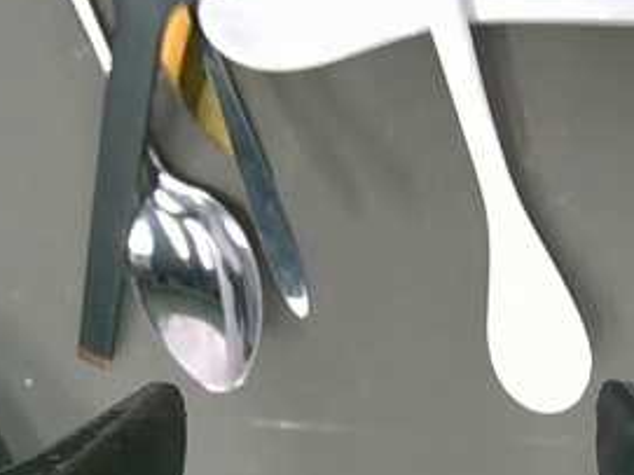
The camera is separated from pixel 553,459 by 25 centimeters.
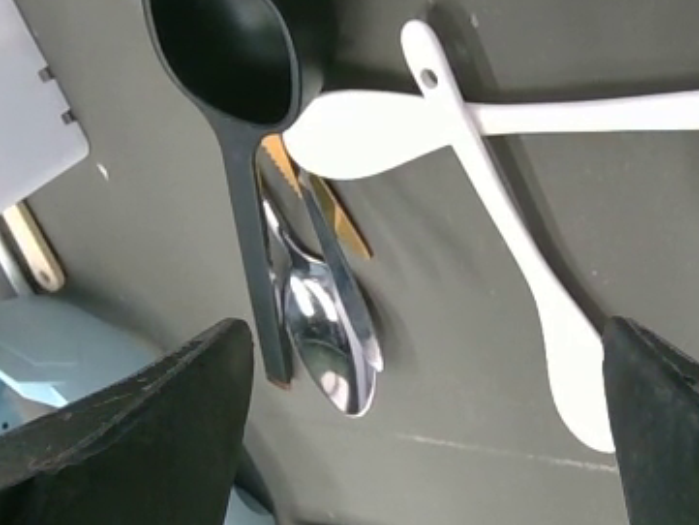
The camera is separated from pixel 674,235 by 17 centimeters.
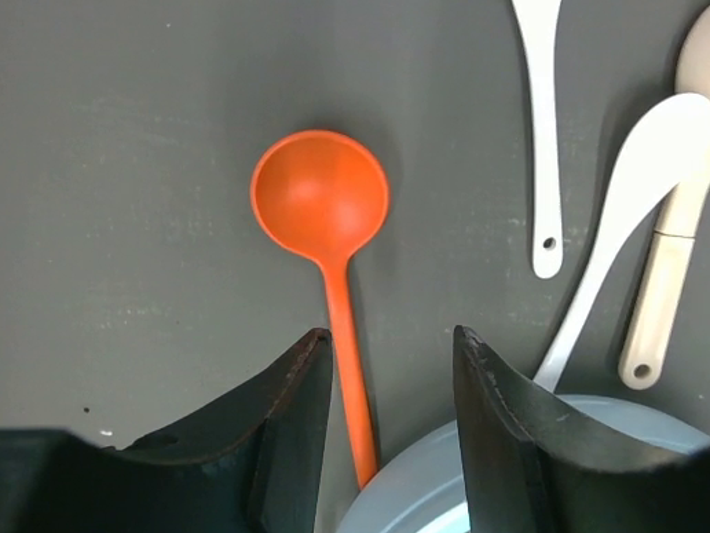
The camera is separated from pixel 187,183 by 17 centimeters.
